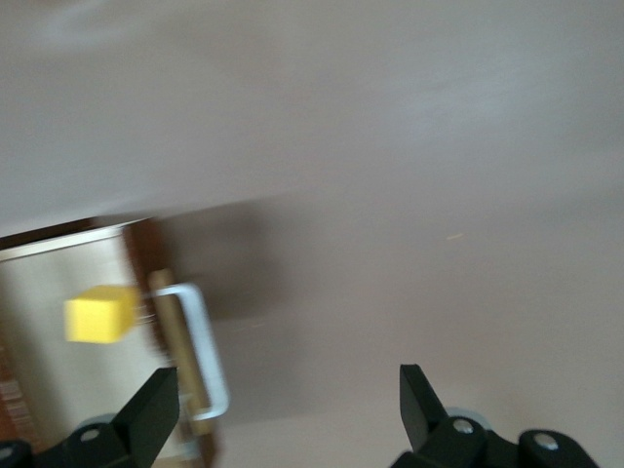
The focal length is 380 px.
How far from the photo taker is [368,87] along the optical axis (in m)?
0.494

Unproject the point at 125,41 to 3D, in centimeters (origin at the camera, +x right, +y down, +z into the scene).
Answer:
(-25.6, -26.2, 50.5)

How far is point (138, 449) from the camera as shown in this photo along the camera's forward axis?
4.55 inches

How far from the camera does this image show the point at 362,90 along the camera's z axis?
0.496 meters

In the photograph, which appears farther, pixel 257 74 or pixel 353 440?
pixel 353 440

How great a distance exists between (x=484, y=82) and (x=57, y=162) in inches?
23.77

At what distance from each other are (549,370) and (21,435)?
0.685 m

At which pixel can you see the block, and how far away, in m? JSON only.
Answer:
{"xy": [100, 313], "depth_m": 0.413}

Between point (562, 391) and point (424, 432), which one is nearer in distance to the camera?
point (424, 432)

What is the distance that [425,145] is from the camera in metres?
0.504

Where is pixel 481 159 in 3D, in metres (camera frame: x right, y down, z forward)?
(0.223, -0.102, 0.502)

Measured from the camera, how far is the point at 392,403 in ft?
1.921

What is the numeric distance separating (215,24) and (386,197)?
32.2cm

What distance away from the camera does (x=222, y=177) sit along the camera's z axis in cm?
53.3

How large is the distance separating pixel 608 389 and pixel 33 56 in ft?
3.129

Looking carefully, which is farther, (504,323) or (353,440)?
(353,440)

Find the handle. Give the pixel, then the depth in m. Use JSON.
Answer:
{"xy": [200, 346], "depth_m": 0.427}

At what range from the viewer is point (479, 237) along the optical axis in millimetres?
523

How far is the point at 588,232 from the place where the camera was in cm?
51.0
